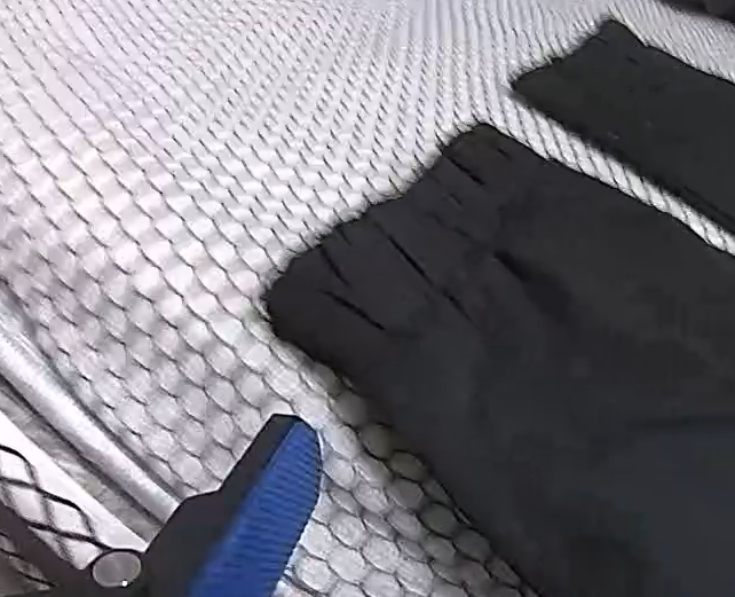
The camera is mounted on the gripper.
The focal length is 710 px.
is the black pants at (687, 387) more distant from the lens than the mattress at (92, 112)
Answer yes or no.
no
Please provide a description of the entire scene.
Dark fabric clothing with a gathered, elastic-looking end lies on a pale surface covered in a honeycomb-like pattern. A second dark fabric section is visible towards the upper right. A black gripper finger with a ridged blue pad extends into view at the lower left.
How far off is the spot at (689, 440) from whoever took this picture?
approx. 196 mm
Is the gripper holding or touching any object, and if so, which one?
The gripper does not appear to be holding anything.
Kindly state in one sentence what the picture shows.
The picture shows dark clothing laid on a pale, honeycomb-patterned surface, with a black and blue gripper finger in the foreground.
